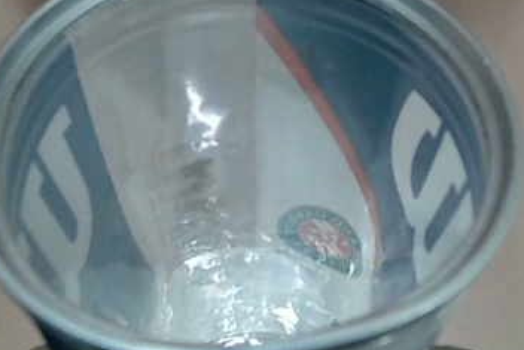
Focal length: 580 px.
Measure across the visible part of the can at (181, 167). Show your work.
Real span: about 9.8 cm
Endpoints: (0, 53), (437, 330)
Span in the image = sqrt((437 - 0)^2 + (330 - 53)^2) = 517 px
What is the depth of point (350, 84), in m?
0.122
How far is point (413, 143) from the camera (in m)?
0.124
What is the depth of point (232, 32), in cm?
11.7
